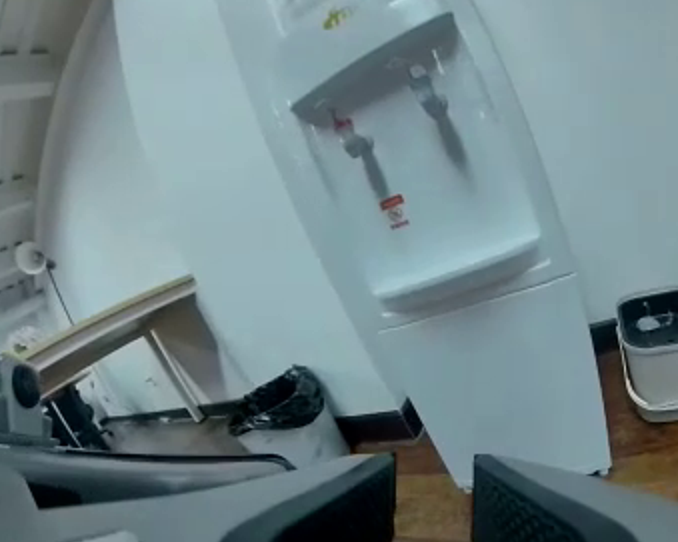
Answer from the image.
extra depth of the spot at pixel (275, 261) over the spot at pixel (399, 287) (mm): 372
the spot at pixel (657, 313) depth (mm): 384
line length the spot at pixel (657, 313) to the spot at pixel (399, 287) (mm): 558
